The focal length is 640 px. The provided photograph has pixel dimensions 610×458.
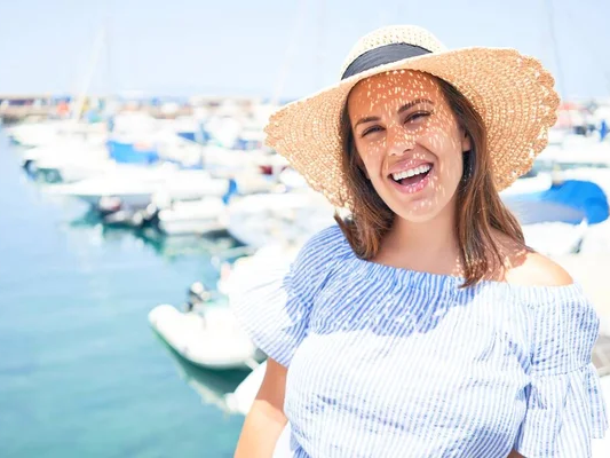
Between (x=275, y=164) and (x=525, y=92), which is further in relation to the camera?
(x=275, y=164)

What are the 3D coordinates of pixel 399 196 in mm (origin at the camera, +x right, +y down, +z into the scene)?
(175, -60, 1180)

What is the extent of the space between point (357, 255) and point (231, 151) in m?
20.9

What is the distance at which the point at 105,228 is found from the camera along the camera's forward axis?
16.1m

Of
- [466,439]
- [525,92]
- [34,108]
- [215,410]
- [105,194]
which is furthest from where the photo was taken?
[34,108]

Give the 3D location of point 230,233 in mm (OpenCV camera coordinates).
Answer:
(-1585, 85, 13520)

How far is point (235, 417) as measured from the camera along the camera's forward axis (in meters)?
6.61

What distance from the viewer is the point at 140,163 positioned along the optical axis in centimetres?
2227

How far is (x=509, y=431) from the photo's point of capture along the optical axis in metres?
1.08

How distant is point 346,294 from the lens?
50.5 inches

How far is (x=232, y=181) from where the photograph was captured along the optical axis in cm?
1584

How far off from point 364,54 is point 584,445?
0.80m

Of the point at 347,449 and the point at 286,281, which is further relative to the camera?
the point at 286,281

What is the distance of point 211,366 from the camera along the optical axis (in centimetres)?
697

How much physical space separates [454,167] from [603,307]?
106 inches

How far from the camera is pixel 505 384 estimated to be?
1059mm

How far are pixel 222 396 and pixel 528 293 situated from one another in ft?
20.5

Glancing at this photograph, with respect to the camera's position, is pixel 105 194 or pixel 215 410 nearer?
pixel 215 410

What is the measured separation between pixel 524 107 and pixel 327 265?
52 centimetres

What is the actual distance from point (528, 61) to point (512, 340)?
0.53m

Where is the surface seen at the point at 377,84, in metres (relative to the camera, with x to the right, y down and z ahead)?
(0.14, -0.27, 1.20)

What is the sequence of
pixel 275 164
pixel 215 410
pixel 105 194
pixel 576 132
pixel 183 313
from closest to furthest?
pixel 215 410 < pixel 183 313 < pixel 105 194 < pixel 275 164 < pixel 576 132

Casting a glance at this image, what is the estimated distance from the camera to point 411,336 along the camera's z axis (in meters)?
1.15
